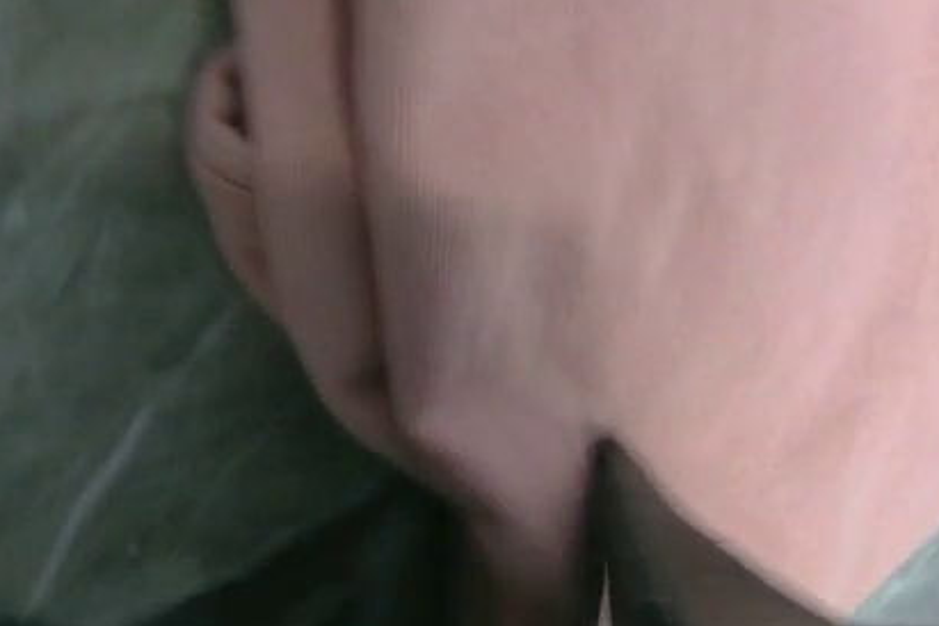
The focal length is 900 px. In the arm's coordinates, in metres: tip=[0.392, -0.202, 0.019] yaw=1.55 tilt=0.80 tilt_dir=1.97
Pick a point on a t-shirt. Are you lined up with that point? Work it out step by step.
T-shirt: at (745, 138)
Spot straight below the gripper: (523, 454)
Gap right in the picture ≈ 0.050 m
Gap up in the picture ≈ 0.042 m
Picture right, in the arm's axes = (cos(yaw), sin(yaw)) = (cos(1.55), sin(1.55)) = (0.021, 1.000)
Picture up, in the arm's axes = (-sin(yaw), cos(yaw)) = (-1.000, 0.021)
Move = gap right × picture right + gap up × picture up = 0.050 × (0.021, 1.000) + 0.042 × (-1.000, 0.021) = (-0.041, 0.051) m
Target = tip + move = (0.392, -0.202) + (-0.041, 0.051) = (0.351, -0.151) m
Distance to move = √((-0.041)² + 0.051²) = 0.065 m
Lined up (within 0.02 m)? 0.065 ≥ 0.02, so no
